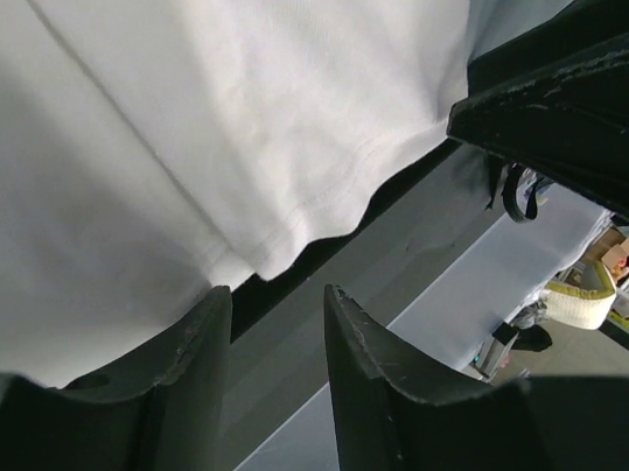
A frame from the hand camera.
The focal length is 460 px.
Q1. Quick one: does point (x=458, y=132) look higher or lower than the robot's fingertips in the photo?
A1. higher

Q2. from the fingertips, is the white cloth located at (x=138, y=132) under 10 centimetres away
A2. yes

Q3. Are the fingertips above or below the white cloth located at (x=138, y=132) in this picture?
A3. below

